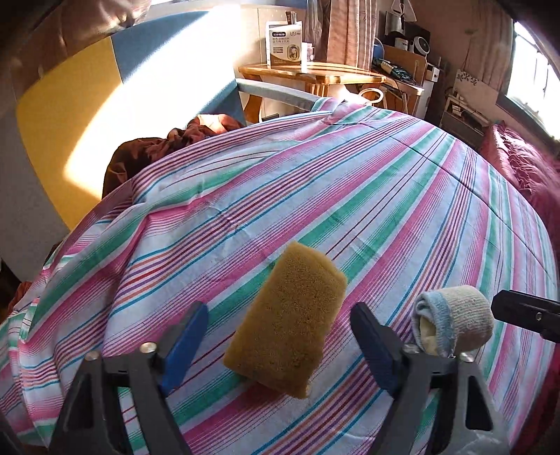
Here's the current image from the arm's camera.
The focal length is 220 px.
The distance from the camera to the spot at x=378, y=263 is 17.7 centimeters.
The z-distance from the camera to the spot at x=149, y=328 is 14.1 centimeters.
Taking depth into account, the spot at x=180, y=196 and the spot at x=149, y=328 are 12.9 centimeters apart.
